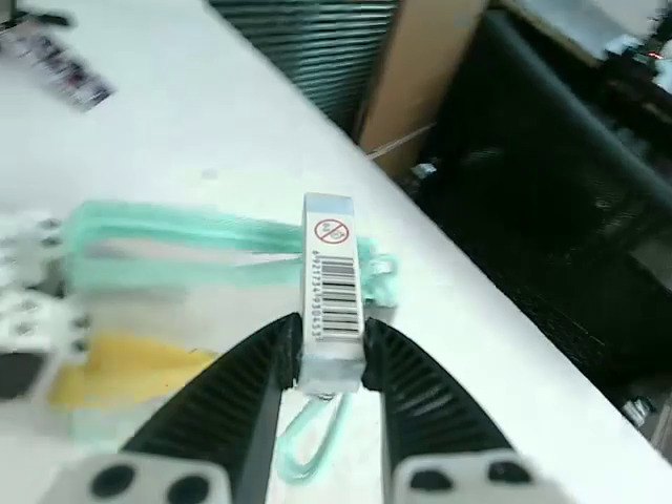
Question: Which lies at a shorter distance from the camera: the white stick near (333, 279) or the spot at pixel (412, 353)?
Answer: The spot at pixel (412, 353).

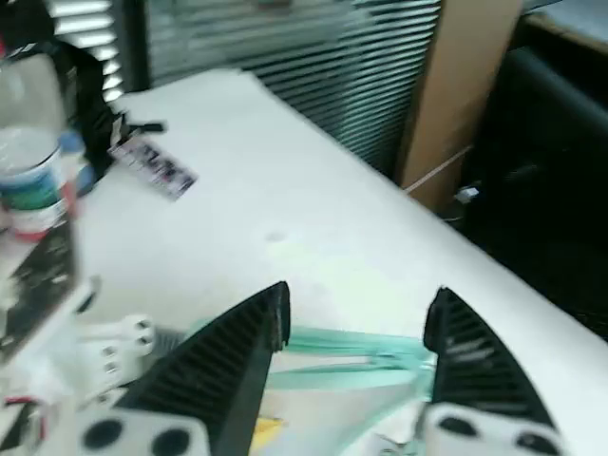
Question: Which lies at a shorter distance from the camera: the spot at pixel (390, 44) or the small flat packet near (152, 169)?
Answer: The small flat packet near (152, 169).

